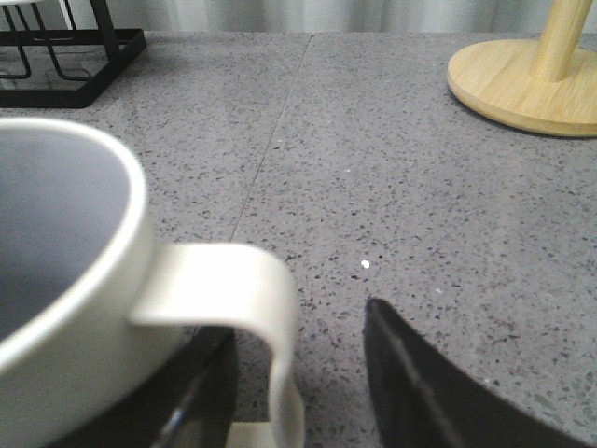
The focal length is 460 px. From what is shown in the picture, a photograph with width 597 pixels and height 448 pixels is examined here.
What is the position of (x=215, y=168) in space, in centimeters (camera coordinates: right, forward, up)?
(-4.6, 26.0, 2.5)

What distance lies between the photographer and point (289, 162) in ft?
0.86

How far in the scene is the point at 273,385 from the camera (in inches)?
3.22

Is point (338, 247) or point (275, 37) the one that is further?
point (275, 37)

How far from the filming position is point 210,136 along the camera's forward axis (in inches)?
11.35

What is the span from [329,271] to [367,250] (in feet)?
0.07

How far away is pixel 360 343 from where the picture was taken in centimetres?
16.6

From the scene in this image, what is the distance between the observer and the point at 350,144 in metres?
0.28

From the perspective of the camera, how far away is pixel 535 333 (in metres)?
0.17

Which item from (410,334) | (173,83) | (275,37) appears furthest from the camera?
(275,37)

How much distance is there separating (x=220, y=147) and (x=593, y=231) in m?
0.20

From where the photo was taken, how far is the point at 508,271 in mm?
192

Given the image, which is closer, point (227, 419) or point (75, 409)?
point (75, 409)

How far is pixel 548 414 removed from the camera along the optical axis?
14.4 cm

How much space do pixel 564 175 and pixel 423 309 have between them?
0.13 metres

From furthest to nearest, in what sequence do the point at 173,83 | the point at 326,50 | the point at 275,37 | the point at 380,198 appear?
the point at 275,37 > the point at 326,50 > the point at 173,83 > the point at 380,198

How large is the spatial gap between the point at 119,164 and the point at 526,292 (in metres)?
0.16

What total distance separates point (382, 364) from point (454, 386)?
0.89 inches

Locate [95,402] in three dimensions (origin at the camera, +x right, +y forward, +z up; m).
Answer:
(-0.031, 0.073, -0.030)

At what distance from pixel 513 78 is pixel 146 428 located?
31.6 cm

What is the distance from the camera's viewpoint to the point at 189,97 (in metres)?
0.34

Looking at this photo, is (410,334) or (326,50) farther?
(326,50)

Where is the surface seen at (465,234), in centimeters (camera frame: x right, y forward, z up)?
(7.8, 21.0, -1.0)
